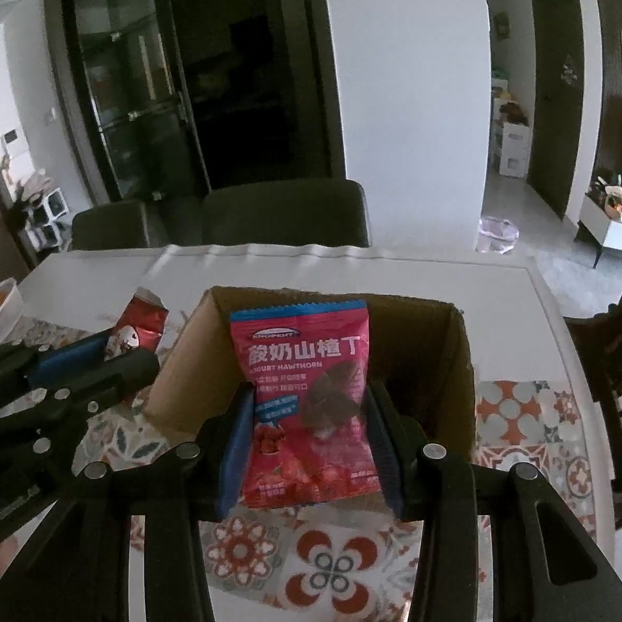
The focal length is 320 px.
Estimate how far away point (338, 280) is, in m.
0.542
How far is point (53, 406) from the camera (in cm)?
8.1
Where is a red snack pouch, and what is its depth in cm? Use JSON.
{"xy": [304, 357], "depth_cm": 11.9}
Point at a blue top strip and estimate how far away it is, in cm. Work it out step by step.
Pixel: (315, 307)
Opposite edges: (230, 317), (365, 303)
Span in pixels = √((365 - 230)² + (317 - 303)²) = 136 px
True span ≈ 5.5 cm
Depth = focal length × true span / span in pixels = 320 × 5.5 / 136 = 12.9 cm
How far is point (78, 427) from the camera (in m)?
0.083
